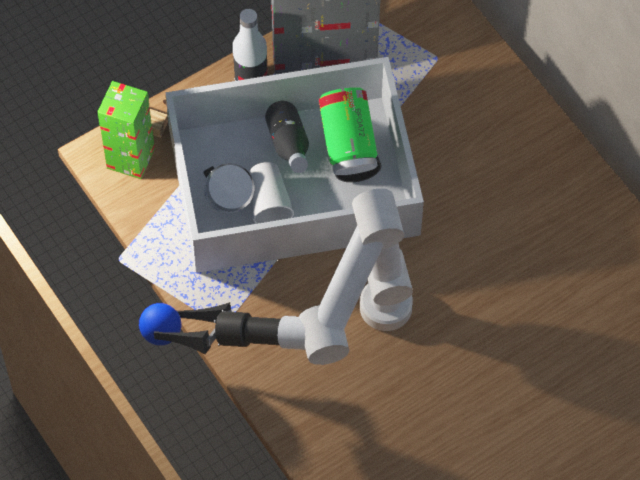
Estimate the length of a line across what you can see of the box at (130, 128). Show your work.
True size: about 9.2 cm
Endpoints: (101, 133), (151, 126)
Size in the image = sqrt((151 - 101)^2 + (133 - 126)^2) = 50 px
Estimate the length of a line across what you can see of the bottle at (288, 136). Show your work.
True size: about 5.7 cm
Endpoints: (273, 142), (304, 132)
Size in the image = sqrt((304 - 273)^2 + (142 - 132)^2) = 33 px
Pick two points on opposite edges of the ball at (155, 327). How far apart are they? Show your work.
True size: about 7.0 cm
Endpoints: (145, 339), (173, 308)
Size in the image = sqrt((173 - 145)^2 + (339 - 308)^2) = 42 px
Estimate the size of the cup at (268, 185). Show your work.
True size: about 10.5 cm
Endpoints: (265, 162), (274, 220)
Size in the image = sqrt((274 - 265)^2 + (220 - 162)^2) = 59 px
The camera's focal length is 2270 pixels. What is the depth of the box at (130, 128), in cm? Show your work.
Depth = focal length * true size / size in the image = 2270 * 9.2 / 50 = 417.7 cm
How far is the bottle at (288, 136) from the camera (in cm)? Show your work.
Depth = focal length * true size / size in the image = 2270 * 5.7 / 33 = 392.1 cm
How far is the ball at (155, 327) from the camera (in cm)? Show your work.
Depth = focal length * true size / size in the image = 2270 * 7.0 / 42 = 378.3 cm
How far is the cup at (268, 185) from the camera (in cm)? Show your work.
Depth = focal length * true size / size in the image = 2270 * 10.5 / 59 = 404.0 cm
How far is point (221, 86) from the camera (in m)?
3.998
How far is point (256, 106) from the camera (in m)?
4.070
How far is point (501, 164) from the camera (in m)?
4.064
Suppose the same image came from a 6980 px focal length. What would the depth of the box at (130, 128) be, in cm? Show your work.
Depth = focal length * true size / size in the image = 6980 * 9.2 / 50 = 1284.3 cm
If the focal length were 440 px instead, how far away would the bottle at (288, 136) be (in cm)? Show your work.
Depth = focal length * true size / size in the image = 440 * 5.7 / 33 = 76.0 cm
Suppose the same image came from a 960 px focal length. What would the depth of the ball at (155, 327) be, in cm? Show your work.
Depth = focal length * true size / size in the image = 960 * 7.0 / 42 = 160.0 cm
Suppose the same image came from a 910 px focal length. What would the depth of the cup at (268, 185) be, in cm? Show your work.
Depth = focal length * true size / size in the image = 910 * 10.5 / 59 = 161.9 cm
